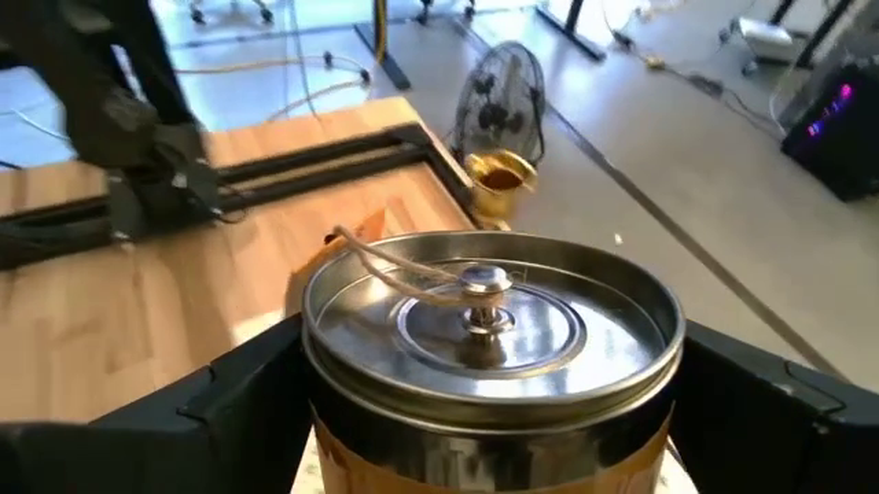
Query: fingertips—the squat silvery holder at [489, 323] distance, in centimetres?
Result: 2.1
